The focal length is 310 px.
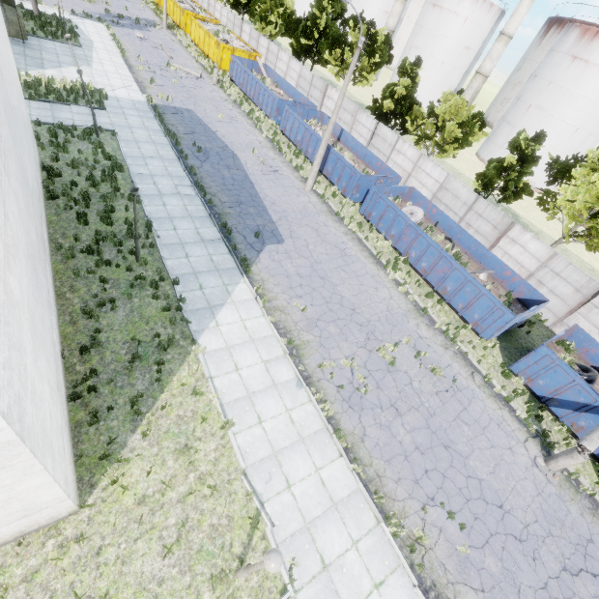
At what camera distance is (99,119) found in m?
19.7

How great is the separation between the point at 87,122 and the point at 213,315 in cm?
1648

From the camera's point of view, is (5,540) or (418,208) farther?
(418,208)

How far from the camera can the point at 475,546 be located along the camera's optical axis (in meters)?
9.48

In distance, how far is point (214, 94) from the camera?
29954 mm

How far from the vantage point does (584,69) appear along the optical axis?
36.9 metres

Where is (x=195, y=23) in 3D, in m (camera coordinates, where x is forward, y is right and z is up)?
(39.07, -13.25, 35.19)

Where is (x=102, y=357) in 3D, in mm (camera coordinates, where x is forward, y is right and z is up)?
(9777, -6167, -1825)

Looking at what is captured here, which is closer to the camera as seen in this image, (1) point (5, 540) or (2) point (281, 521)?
(1) point (5, 540)

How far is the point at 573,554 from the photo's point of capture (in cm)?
1027

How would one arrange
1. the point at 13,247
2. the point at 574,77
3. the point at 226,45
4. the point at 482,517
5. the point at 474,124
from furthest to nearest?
the point at 574,77 → the point at 226,45 → the point at 474,124 → the point at 482,517 → the point at 13,247

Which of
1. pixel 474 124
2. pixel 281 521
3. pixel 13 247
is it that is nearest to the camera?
pixel 13 247

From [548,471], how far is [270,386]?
1150 cm

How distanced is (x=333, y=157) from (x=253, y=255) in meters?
12.6

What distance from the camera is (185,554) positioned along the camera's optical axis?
7355 millimetres

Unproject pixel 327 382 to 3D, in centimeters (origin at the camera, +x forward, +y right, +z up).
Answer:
(1178, 104, -313)

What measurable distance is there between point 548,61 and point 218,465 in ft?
195

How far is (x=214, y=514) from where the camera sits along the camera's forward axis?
26.3ft

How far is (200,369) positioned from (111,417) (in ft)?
9.01

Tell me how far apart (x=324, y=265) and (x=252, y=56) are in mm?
34346

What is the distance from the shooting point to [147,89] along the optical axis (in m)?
25.4

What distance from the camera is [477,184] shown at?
25.5 metres
